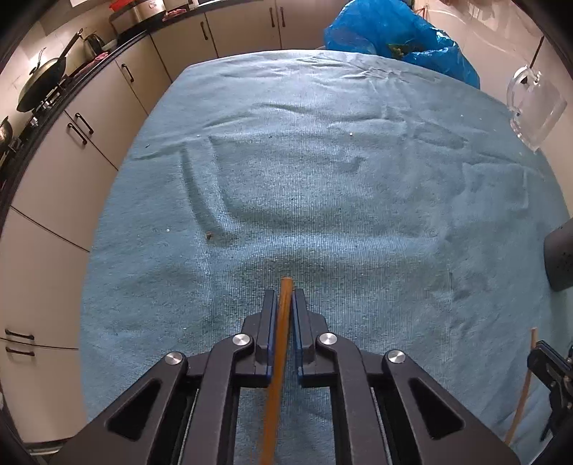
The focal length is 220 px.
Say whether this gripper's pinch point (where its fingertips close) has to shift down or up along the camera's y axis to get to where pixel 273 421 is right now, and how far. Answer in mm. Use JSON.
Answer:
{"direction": "down", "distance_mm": 66}

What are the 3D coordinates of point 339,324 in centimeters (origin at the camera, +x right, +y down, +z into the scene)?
(3.3, 5.0, 12.1)

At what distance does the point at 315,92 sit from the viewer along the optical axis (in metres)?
0.202

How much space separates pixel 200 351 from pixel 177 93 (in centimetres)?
31.3

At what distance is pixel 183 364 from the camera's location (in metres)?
0.062

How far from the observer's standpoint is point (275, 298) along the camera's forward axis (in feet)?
0.374

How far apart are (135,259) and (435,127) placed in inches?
12.54

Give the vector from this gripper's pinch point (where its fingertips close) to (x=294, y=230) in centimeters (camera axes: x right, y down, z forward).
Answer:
(0.6, -4.0, 1.4)

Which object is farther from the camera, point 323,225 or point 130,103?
point 130,103

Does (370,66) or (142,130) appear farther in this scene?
(370,66)

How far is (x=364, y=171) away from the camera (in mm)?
158

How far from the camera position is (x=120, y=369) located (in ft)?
0.367

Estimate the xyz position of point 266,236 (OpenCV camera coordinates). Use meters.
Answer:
(-0.012, -0.002, 0.144)

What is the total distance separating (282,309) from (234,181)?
102mm

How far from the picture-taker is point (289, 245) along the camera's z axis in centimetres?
14.1

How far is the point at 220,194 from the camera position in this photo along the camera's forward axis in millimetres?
159

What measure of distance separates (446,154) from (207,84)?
0.302 meters

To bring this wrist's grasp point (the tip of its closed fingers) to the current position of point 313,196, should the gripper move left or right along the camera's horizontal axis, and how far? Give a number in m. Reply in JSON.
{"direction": "right", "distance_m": 0.021}

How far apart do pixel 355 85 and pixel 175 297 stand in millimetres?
284

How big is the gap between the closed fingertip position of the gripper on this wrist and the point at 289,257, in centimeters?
2.5

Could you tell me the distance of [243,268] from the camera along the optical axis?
13.7 cm

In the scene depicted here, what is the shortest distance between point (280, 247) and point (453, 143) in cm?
21.5

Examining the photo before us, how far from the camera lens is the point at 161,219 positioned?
0.155 metres

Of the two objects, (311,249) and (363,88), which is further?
(363,88)

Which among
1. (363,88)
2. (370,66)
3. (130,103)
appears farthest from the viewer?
(130,103)

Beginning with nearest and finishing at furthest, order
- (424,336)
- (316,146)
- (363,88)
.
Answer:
(424,336) < (316,146) < (363,88)

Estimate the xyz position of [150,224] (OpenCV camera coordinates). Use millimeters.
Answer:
(-109, -12, 154)
